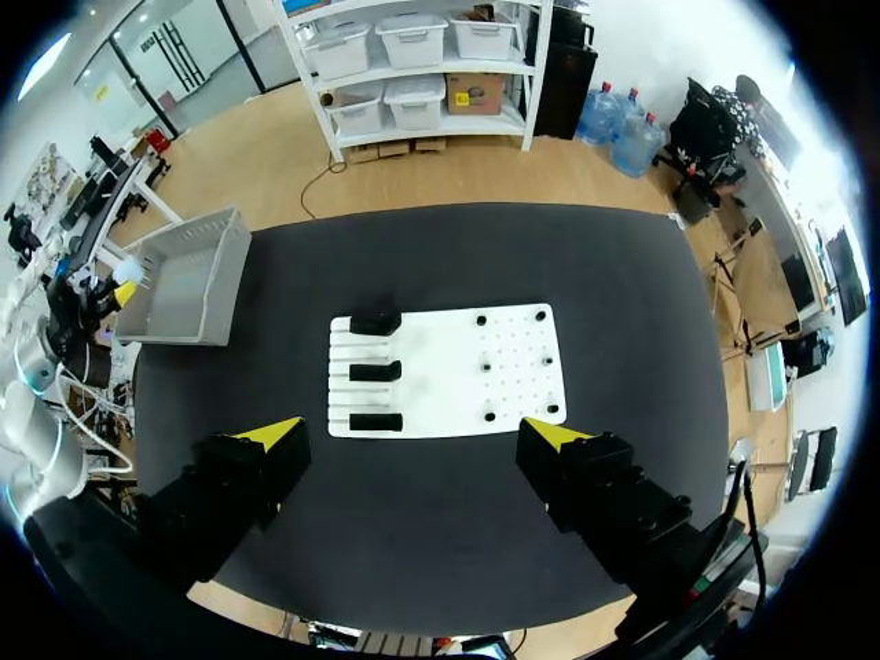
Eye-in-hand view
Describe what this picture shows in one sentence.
Two black grippers with yellow tips reach over a dark table holding a white board with black pieces and pegs, in a room with shelves, storage bins and a person seated at a desk.
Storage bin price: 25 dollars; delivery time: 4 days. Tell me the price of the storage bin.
The storage bin costs 25 dollars.
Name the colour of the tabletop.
Dark grey
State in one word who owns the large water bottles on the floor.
Unknown
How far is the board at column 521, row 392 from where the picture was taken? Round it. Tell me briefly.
The camera is separated from the board at column 521, row 392 by 33 centimeters.
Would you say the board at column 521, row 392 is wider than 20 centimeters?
no
